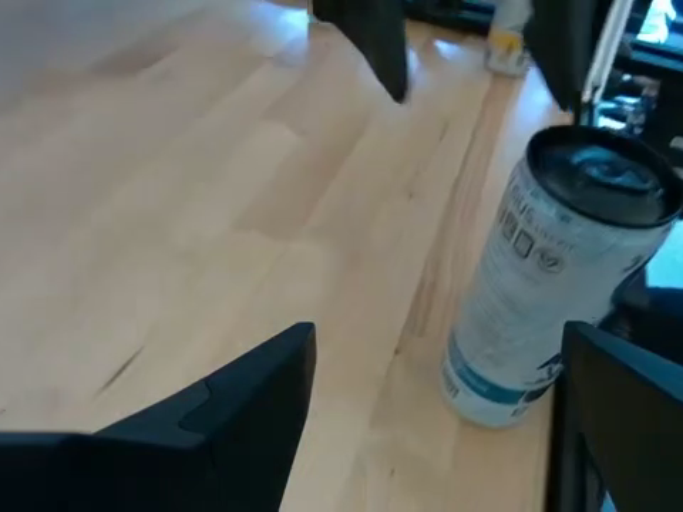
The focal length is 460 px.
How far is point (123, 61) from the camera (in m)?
0.461
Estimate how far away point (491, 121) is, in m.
0.472
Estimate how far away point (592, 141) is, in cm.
18.1
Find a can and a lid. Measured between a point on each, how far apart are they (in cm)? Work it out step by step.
Can: pixel (591, 204), depth: about 15.8 cm
Lid: pixel (601, 171), depth: about 16.9 cm
Gap in the image plane: about 1.6 cm
Depth gap = 16.9 - 15.8 = 1.1 cm
Total distance = sqrt(gap in the image plane^2 + depth gap^2) = sqrt(1.6^2 + 1.1^2) = 1.9 cm
